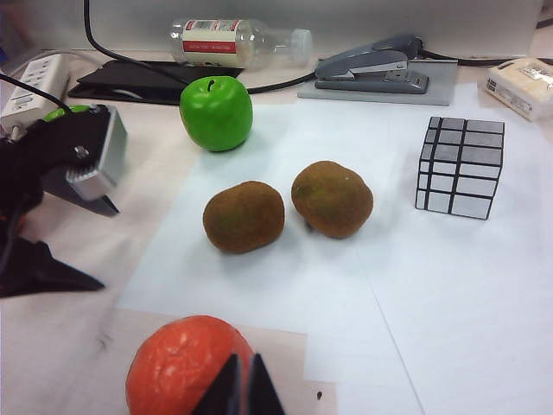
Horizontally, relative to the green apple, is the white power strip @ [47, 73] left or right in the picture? left
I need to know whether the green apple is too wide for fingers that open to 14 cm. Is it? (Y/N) N
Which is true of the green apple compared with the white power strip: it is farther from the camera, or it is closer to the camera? closer
